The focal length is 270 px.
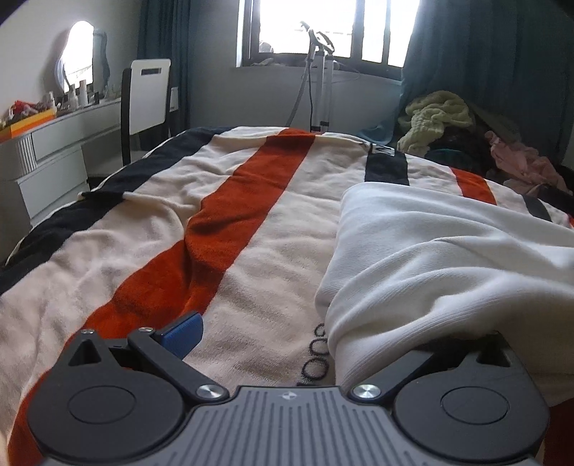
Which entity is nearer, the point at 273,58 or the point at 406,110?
the point at 406,110

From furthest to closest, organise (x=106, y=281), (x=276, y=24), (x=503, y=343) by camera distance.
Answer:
(x=276, y=24), (x=106, y=281), (x=503, y=343)

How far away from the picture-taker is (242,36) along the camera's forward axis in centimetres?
134.5

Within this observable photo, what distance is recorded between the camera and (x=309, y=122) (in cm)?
141.8

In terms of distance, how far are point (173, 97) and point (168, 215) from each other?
1.614m

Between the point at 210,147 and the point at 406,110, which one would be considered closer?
the point at 210,147

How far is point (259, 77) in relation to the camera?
1.441 meters

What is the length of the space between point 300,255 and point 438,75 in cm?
157.3

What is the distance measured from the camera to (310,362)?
0.540ft

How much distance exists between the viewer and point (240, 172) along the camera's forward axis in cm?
38.7

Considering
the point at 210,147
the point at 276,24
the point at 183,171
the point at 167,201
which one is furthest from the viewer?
the point at 276,24

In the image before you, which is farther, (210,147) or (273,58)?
(273,58)

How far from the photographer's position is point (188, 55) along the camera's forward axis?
4.436 ft

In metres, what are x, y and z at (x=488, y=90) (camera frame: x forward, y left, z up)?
(1.076, -1.209, 0.974)

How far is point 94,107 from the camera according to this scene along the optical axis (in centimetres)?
83.0

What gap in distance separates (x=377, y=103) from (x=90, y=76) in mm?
1780

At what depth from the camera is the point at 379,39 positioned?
1.251 meters

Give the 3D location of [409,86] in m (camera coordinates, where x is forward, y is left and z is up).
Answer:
(1.200, -0.675, 0.926)

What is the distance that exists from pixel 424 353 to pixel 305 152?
1.538 ft

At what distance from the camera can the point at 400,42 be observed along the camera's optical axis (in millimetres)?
1210

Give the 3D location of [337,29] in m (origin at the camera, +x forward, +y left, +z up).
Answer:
(1.292, -0.307, 1.445)

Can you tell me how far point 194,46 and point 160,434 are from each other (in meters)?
2.028

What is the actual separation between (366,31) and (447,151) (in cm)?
101.3
